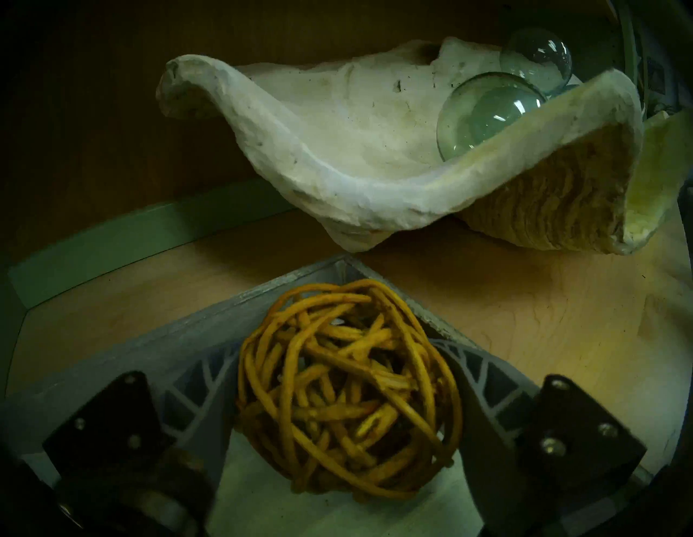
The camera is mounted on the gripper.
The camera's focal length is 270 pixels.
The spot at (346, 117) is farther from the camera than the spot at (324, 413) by 6.8 in.
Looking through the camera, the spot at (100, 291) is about 9.1 in away.
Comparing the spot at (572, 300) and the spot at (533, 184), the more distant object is the spot at (572, 300).
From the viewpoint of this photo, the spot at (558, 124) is 2.7 in away.
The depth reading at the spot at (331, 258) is 6.4 in.
